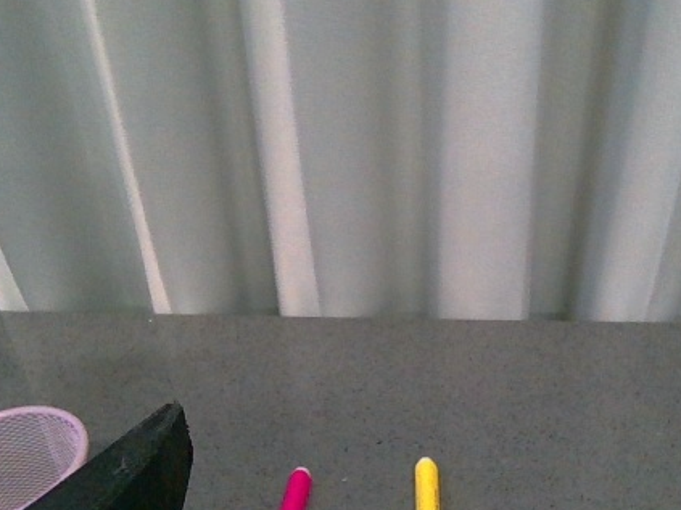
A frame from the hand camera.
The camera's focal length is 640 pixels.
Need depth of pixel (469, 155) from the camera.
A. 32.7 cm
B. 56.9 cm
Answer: B
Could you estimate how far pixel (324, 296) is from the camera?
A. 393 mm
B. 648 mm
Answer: B
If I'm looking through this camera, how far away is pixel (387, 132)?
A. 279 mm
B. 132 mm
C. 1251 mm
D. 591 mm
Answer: D
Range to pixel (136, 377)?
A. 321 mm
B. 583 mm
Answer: B
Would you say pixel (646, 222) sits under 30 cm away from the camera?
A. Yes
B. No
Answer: B
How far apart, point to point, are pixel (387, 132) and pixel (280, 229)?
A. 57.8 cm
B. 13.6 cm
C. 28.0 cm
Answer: B
